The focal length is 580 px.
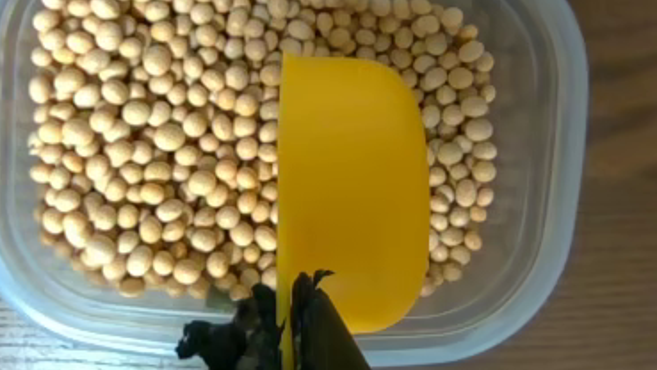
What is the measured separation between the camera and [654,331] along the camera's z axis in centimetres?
25.9

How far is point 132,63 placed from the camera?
6.16 inches

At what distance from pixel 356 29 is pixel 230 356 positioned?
11.1 centimetres

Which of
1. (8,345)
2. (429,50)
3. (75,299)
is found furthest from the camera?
(8,345)

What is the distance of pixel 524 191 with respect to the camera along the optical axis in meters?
0.172

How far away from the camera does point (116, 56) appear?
155 millimetres

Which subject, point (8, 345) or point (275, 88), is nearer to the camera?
point (275, 88)

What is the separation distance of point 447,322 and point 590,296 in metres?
0.111

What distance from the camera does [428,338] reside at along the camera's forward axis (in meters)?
0.165

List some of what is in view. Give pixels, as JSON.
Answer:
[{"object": "yellow scoop", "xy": [353, 189]}, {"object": "clear container", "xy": [0, 47]}]

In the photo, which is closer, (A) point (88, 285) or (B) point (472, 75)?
(A) point (88, 285)

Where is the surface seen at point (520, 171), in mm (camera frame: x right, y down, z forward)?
(55, -4, 172)

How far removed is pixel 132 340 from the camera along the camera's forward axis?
0.149m

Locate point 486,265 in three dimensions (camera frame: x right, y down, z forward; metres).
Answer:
(0.045, 0.023, 0.176)

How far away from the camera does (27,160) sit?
0.151 m

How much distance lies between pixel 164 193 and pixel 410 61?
8.1cm

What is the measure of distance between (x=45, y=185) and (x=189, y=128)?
43 millimetres

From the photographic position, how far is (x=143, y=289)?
0.160 m
